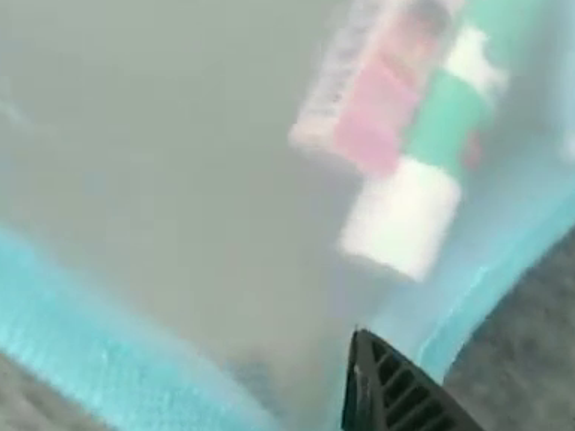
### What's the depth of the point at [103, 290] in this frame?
15.1 cm.

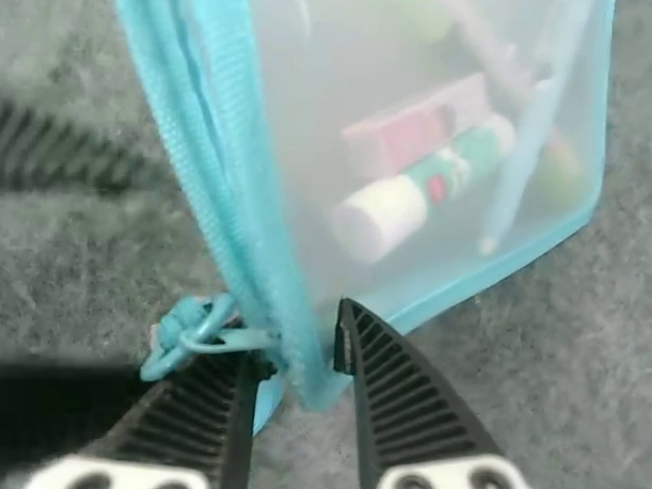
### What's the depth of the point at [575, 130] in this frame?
23.7 cm.

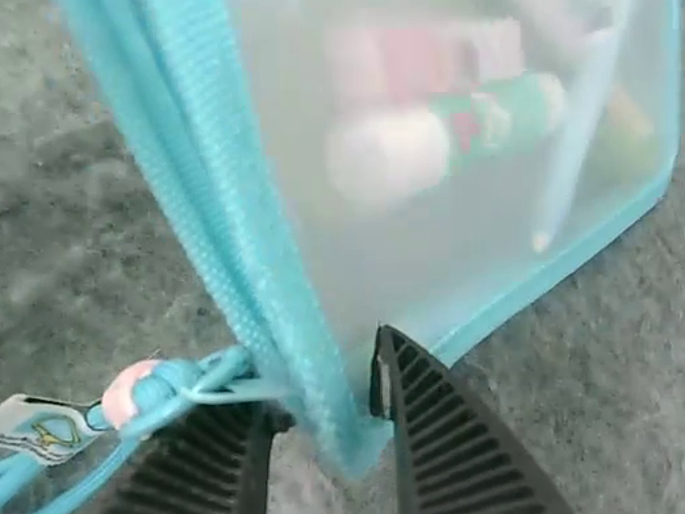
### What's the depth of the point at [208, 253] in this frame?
10.6 cm.

